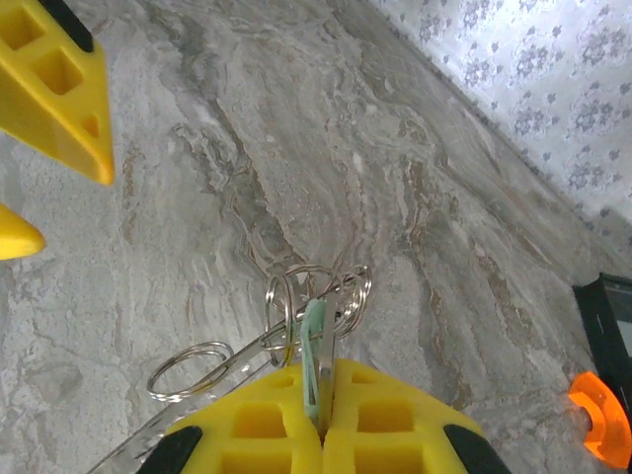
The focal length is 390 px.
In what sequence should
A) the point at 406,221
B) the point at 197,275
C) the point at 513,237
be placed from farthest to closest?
1. the point at 513,237
2. the point at 406,221
3. the point at 197,275

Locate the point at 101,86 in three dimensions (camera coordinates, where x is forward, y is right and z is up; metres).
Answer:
(0.113, -0.064, 0.045)

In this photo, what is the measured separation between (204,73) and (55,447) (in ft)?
1.405

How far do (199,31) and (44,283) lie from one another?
1.302ft

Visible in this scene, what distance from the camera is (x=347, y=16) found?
66.2cm

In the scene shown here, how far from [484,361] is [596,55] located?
42.1cm

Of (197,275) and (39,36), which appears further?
(197,275)

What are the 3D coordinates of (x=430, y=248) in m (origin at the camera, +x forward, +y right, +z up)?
(0.455, 0.133, -0.013)

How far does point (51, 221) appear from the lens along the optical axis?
0.348m

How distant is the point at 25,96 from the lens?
4.04 inches

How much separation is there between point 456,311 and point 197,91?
404 millimetres

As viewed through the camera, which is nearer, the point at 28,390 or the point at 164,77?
the point at 28,390

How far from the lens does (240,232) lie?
396 millimetres

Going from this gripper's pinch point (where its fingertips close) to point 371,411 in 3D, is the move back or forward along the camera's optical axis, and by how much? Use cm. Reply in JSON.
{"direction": "back", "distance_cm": 2.1}

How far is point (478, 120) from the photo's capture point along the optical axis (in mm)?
615

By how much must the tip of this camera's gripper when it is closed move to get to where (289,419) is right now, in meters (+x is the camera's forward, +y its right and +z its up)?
(-0.025, -0.006, 0.003)

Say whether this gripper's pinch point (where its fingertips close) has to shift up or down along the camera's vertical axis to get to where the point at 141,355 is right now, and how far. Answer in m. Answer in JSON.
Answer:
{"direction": "down", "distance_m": 0.061}

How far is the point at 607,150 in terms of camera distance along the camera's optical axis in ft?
1.722

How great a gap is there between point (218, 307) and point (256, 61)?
360 mm

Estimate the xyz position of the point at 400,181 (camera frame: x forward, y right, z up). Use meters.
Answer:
(0.497, 0.107, 0.072)

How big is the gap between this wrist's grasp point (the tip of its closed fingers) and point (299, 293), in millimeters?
287

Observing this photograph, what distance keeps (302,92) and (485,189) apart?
287 millimetres

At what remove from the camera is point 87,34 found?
0.111m

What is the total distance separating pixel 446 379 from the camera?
0.377 meters

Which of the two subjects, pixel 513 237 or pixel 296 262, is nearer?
pixel 296 262

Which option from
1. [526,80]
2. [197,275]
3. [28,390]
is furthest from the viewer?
[526,80]

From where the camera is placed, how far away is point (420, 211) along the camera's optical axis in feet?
1.572
